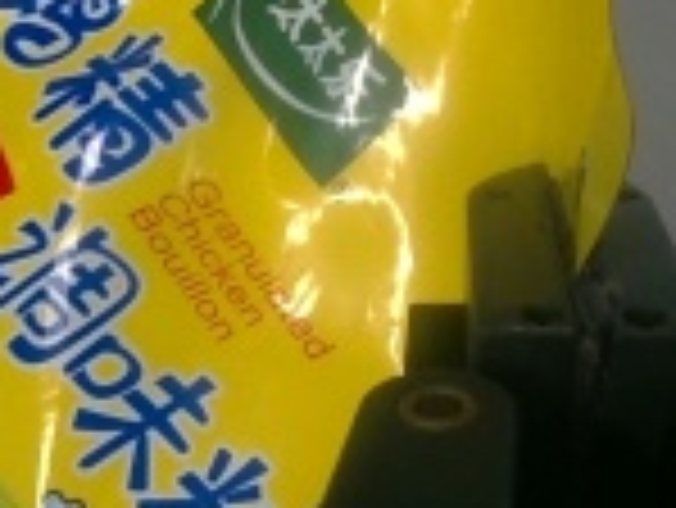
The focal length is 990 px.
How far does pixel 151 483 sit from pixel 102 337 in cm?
2.2

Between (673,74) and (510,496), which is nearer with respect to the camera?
(510,496)

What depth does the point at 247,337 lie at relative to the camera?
0.135 meters

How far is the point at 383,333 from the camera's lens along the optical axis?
111 mm

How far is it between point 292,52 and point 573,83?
37mm

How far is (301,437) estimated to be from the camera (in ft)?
0.371

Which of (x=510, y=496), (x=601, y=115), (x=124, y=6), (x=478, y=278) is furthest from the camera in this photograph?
(x=124, y=6)

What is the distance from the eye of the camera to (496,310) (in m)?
0.080

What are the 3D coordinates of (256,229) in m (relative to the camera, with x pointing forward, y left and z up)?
(0.124, 0.010, 0.003)

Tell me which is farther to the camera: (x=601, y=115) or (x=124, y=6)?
(x=124, y=6)

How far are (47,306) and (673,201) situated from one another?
94 millimetres

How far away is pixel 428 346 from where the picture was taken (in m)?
0.086

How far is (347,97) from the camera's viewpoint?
0.392 feet

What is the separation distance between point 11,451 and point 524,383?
0.087m

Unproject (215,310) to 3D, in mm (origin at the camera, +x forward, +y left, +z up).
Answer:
(137, 16, -8)

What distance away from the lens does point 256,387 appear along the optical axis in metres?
0.131

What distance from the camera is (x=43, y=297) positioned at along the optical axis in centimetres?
14.2

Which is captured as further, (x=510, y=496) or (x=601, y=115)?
(x=601, y=115)

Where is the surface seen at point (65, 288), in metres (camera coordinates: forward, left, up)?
(0.141, 0.037, -0.005)

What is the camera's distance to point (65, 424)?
13.8 cm

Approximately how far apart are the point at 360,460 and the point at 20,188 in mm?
94

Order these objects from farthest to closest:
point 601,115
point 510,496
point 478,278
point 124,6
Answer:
point 124,6
point 601,115
point 478,278
point 510,496
